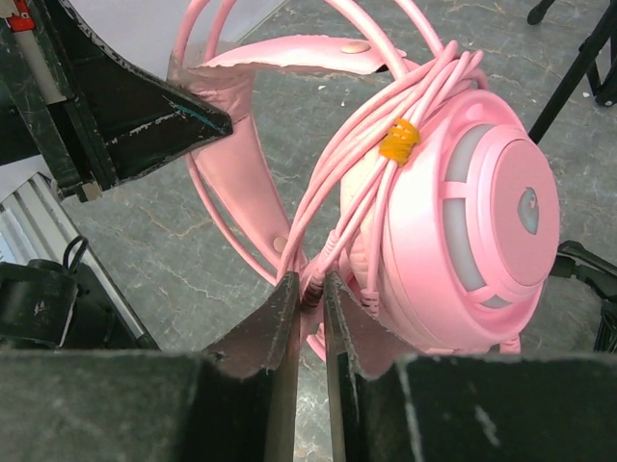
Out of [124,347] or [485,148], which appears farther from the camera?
[124,347]

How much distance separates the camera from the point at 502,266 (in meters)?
0.135

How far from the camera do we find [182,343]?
0.474m

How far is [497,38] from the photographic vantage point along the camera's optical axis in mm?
537

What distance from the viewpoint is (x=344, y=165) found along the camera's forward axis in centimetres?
14.3

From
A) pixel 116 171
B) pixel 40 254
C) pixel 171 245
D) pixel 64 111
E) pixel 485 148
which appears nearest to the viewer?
pixel 485 148

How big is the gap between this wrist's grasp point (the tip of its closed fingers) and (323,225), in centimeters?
34.0

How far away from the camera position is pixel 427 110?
0.132m

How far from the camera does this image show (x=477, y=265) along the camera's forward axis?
135mm

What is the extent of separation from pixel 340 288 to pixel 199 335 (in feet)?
1.269

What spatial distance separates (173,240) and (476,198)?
466 mm

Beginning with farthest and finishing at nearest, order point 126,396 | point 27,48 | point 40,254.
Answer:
point 40,254, point 27,48, point 126,396

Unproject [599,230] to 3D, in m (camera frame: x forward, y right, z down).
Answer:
(0.406, 0.289, 0.000)

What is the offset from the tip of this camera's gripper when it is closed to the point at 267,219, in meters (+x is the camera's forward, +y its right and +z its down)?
(0.118, -0.027, -0.024)

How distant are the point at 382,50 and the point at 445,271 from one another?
8.0 cm

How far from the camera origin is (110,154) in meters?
0.214

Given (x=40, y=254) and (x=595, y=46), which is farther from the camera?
(x=40, y=254)

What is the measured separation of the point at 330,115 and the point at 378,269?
1.476ft

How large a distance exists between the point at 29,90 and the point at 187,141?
0.085 meters

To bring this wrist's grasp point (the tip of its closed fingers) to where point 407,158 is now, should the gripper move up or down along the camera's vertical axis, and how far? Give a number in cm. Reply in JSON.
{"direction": "up", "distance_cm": 4.0}

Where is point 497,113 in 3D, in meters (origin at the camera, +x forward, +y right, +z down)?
(0.152, 0.070, -0.044)

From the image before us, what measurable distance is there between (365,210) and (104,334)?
0.446 metres

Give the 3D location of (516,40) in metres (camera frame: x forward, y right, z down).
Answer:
(0.529, 0.268, -0.245)

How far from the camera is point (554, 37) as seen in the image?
1.689 feet

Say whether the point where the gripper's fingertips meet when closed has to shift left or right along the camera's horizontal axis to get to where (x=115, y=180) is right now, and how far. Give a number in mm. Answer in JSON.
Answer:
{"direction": "left", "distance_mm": 101}

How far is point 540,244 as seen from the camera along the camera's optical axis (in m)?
0.151

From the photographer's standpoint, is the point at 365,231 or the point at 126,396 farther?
the point at 365,231
